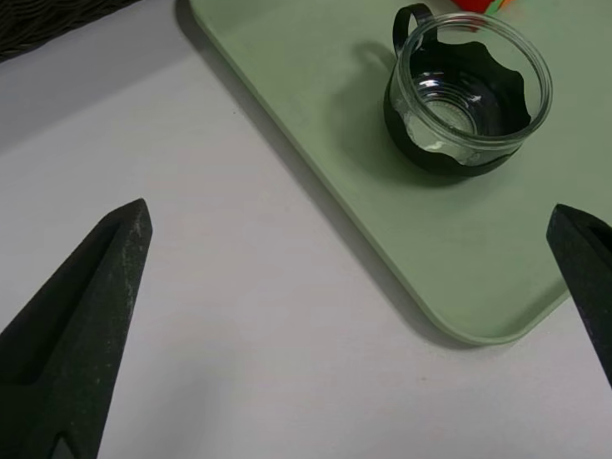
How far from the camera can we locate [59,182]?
0.263 metres

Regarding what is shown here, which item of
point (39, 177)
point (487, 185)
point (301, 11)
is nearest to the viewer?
point (39, 177)

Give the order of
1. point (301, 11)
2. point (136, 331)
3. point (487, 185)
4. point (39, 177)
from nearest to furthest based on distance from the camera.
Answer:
point (136, 331)
point (39, 177)
point (487, 185)
point (301, 11)

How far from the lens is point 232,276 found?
0.840 ft

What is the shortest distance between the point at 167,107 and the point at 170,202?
0.056 meters

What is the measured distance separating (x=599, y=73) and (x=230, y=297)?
265 millimetres

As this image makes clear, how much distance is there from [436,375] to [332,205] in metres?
0.098

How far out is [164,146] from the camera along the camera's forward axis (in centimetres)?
27.7

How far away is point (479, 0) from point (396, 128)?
118 millimetres

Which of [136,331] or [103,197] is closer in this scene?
[136,331]

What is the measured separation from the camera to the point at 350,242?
27.0 centimetres

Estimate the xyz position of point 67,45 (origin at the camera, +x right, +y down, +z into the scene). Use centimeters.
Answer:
(-13.0, -10.0, 29.3)

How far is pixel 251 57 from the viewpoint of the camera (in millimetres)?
303

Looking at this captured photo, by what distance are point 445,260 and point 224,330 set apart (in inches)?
4.50

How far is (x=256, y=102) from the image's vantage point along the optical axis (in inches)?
11.62

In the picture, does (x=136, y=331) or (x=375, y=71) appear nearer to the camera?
(x=136, y=331)

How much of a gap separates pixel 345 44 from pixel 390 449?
220 mm

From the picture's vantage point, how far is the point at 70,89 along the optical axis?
283 millimetres

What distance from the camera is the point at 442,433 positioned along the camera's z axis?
0.240 metres

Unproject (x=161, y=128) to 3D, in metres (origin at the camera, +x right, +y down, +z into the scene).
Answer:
(-0.075, -0.052, 0.281)

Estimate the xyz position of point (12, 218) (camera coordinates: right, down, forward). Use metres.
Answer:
(-0.139, -0.005, 0.253)

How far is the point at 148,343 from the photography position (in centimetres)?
23.9

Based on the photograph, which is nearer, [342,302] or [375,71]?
[342,302]
